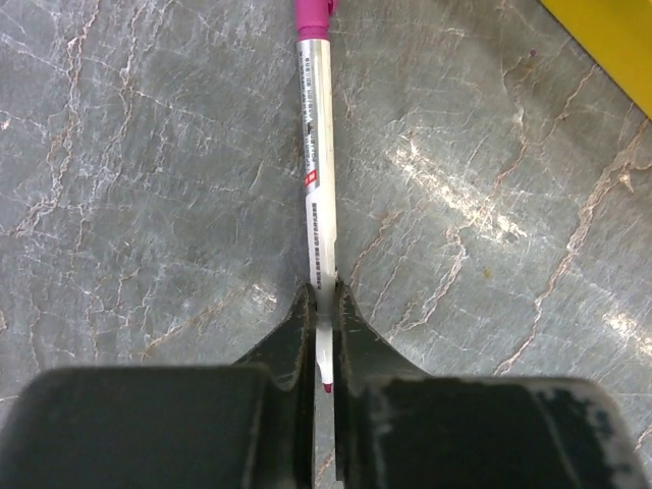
**Tell which is farther away: the spot at (118, 388) or the spot at (262, 88). Answer in a sentence.**
It's the spot at (262, 88).

**Is the spot at (493, 323) nearer to the point the photo was taken from than the spot at (411, 432)?**
no

**Let me know the depth of the spot at (95, 307). Answer in a sentence.**
I'd estimate 16 centimetres.

**Checking: how far is the spot at (112, 177) from my camera right now? Answer in a sentence.**
That's 15 centimetres.

**Distance of the spot at (104, 120) relative to the spot at (493, 323)? Tell me briefly.**
Best guess: 16 centimetres.

**Measure how far the spot at (262, 88) and the spot at (411, 432) are from each other. Tell me briefly.**
Around 13 centimetres, point to point.

**The spot at (104, 120): less than 30 centimetres from camera?**
yes

